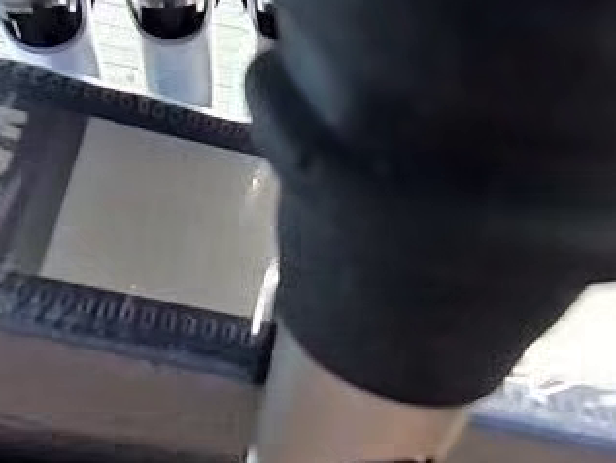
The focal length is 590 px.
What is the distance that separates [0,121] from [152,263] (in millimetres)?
31

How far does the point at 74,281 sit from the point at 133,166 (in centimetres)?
2.0

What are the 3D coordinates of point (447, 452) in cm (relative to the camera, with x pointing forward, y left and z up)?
(9.0, -2.1, -3.4)

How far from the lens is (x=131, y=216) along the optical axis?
8.8cm

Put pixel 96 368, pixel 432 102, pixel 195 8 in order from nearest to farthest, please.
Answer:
pixel 432 102, pixel 96 368, pixel 195 8

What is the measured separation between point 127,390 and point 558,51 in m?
0.070

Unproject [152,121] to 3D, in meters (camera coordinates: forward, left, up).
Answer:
(0.093, 0.025, 0.017)

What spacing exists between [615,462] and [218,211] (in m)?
0.080

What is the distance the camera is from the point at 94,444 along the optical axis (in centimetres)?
9.8

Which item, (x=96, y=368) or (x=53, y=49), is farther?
(x=53, y=49)

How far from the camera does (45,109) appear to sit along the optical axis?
89 mm

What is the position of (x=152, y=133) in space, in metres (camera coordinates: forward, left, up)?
(0.092, 0.024, 0.015)

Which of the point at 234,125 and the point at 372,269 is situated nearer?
the point at 372,269

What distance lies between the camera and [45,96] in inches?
3.52

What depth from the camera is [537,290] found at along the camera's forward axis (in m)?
0.064

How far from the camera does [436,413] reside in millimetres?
75

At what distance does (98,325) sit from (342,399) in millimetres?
35

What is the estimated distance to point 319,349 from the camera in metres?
0.074

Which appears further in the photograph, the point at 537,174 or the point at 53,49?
the point at 53,49

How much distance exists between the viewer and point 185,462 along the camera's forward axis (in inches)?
3.95

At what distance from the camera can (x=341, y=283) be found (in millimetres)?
67

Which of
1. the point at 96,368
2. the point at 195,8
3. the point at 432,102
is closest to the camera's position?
the point at 432,102

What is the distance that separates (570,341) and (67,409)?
8.3cm
